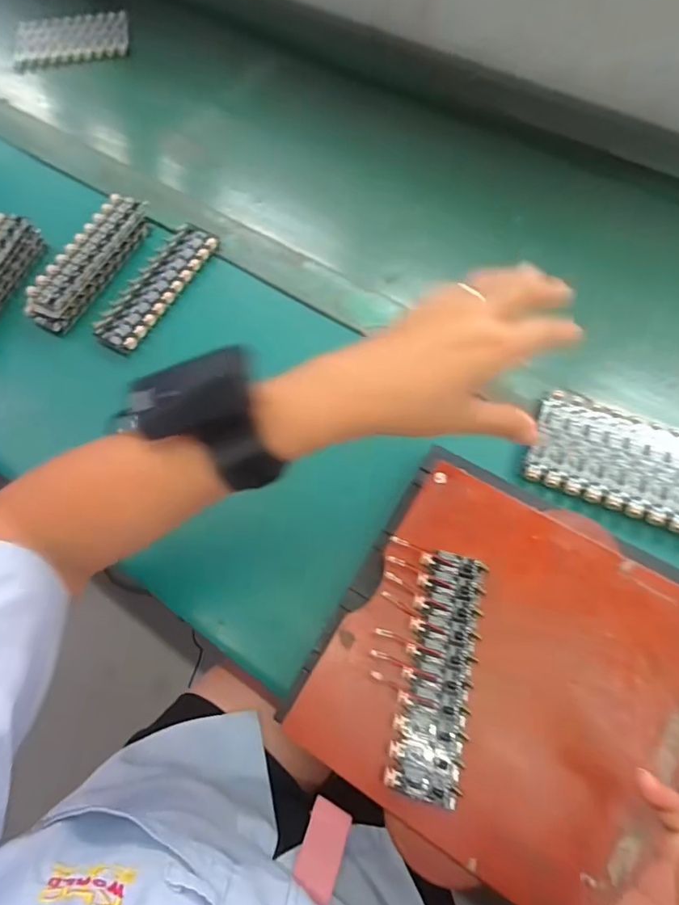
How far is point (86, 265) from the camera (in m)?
0.504
